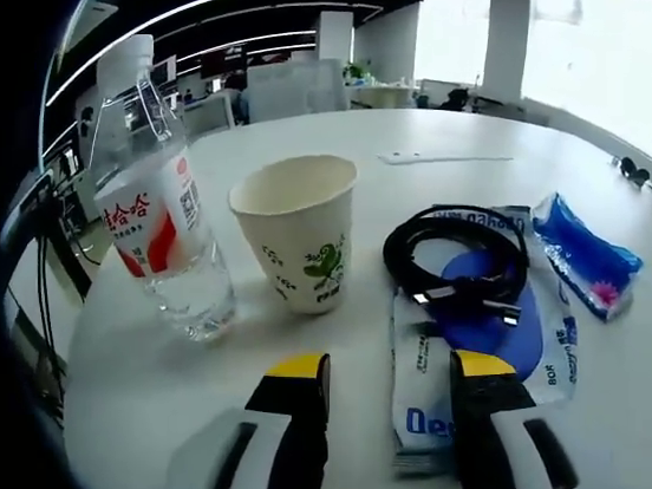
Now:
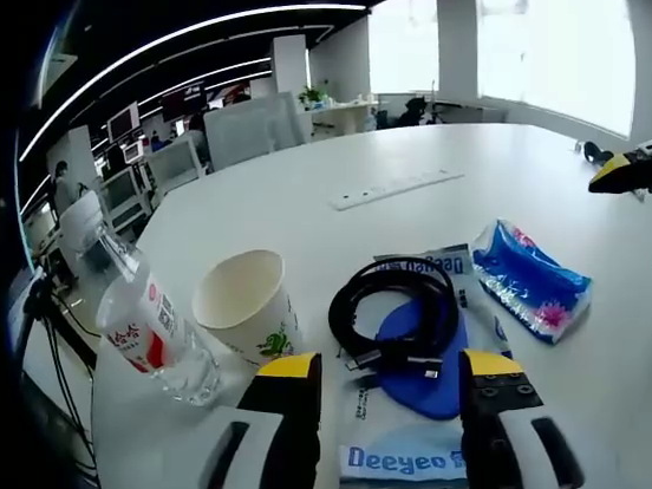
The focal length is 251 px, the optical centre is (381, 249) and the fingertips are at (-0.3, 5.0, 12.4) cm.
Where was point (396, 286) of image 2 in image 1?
[455, 236]
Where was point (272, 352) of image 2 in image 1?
[319, 272]
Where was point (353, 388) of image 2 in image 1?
[413, 332]
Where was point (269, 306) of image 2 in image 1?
[335, 207]
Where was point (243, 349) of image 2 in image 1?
[284, 259]
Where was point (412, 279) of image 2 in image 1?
[474, 230]
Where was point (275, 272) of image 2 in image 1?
[346, 174]
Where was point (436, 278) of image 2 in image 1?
[500, 232]
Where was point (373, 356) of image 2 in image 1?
[446, 292]
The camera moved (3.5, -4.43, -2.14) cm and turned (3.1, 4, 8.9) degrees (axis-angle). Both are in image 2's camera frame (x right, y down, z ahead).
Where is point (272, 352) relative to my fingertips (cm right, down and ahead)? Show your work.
Same point in image 1: (319, 272)
Lens distortion: too large to triangulate
Depth by eye ~ 14.6 cm
Right of the camera ~ -7.3 cm
Down from the camera ~ 6.9 cm
From the fingertips = (right, down, depth) - fingertips = (-7.3, 6.9, 14.6) - (-0.3, 5.0, 12.4) = (-7.0, 1.9, 2.2) cm
Between the fingers? no
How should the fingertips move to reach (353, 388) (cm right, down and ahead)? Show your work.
Same point in image 1: (413, 332)
Lens distortion: too large to triangulate
Depth by eye ~ 15.5 cm
Right of the camera ~ -2.0 cm
Down from the camera ~ 9.7 cm
From the fingertips = (right, down, depth) - fingertips = (-2.0, 9.7, 15.5) - (-0.3, 5.0, 12.4) = (-1.7, 4.7, 3.1) cm
Between the fingers? no
